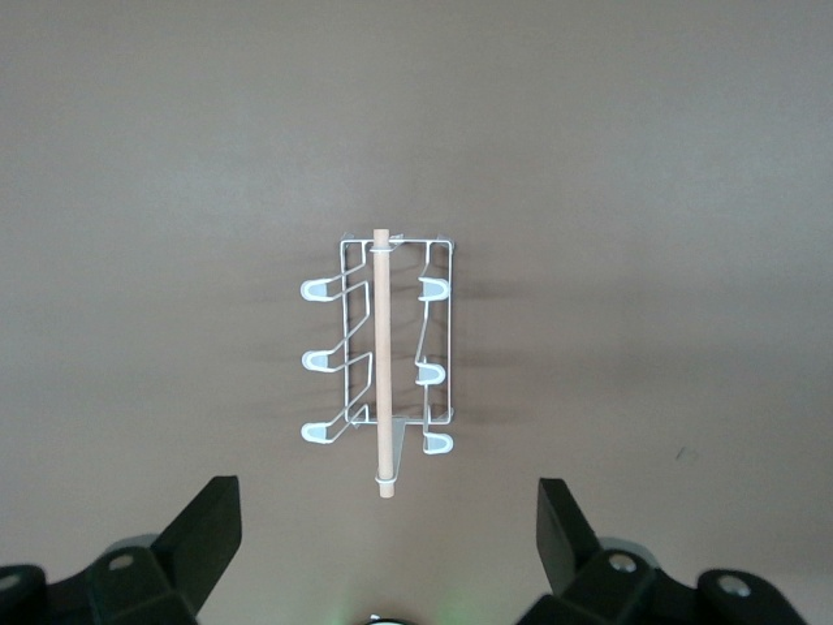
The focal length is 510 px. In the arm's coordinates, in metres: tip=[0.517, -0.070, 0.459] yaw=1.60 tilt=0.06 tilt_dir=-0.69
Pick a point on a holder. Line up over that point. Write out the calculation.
Holder: at (434, 374)
Where the gripper would land: (427, 318)
Gap right in the image ≈ 0.009 m
Gap up in the image ≈ -0.031 m
Image right, in the arm's axes = (cos(yaw), sin(yaw)) = (cos(1.60), sin(1.60)) = (-0.029, 1.000)
Image up, in the arm's axes = (-sin(yaw), cos(yaw)) = (-1.000, -0.029)
Move = gap right × image right + gap up × image up = 0.009 × (-0.029, 1.000) + (-0.031) × (-1.000, -0.029) = (0.031, 0.010) m
Goal = tip + move = (0.517, -0.070) + (0.031, 0.010) = (0.548, -0.060) m
Distance to move = √(0.031² + 0.010²) = 0.033 m
Already lined up (within 0.02 m)? 0.033 ≥ 0.02, so no
